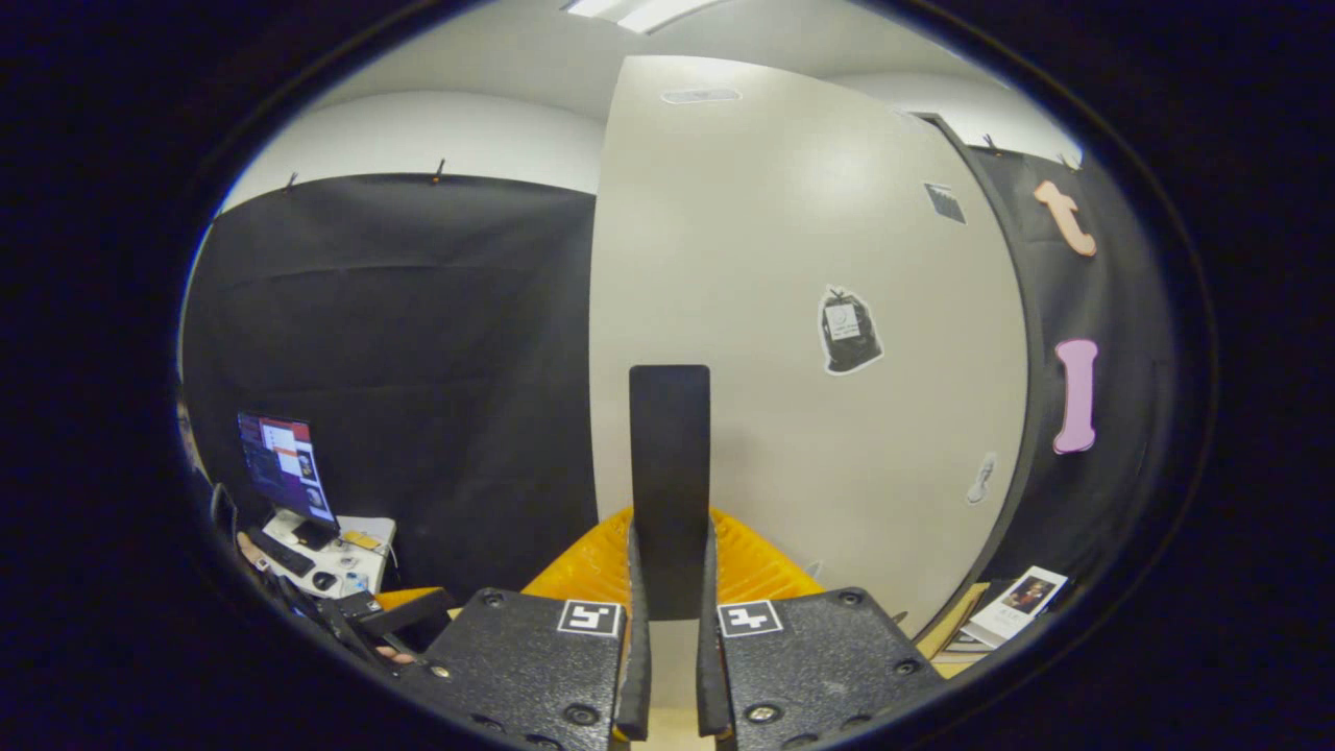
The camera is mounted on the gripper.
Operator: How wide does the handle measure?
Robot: 2.8 centimeters
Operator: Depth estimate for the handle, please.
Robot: 11.9 centimeters
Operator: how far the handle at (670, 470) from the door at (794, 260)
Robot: 14.2 centimeters
